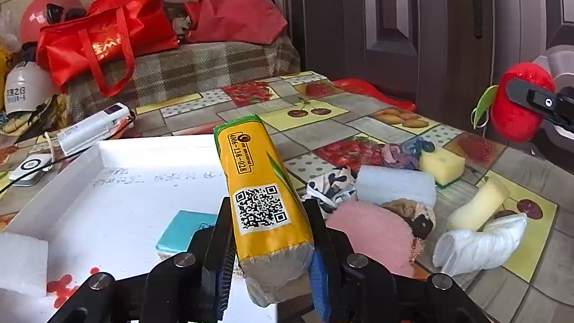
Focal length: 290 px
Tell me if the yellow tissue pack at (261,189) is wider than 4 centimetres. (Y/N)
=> N.
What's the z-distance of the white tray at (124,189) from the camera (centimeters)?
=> 31.4 centimetres.
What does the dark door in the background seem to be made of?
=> It looks like it is made of dark wood or painted metal.
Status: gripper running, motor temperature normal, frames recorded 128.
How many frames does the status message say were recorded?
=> The status message says 128 frames were recorded.
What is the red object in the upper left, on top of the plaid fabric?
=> It is a shiny red bag with handles.
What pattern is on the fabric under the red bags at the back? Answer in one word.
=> Plaid
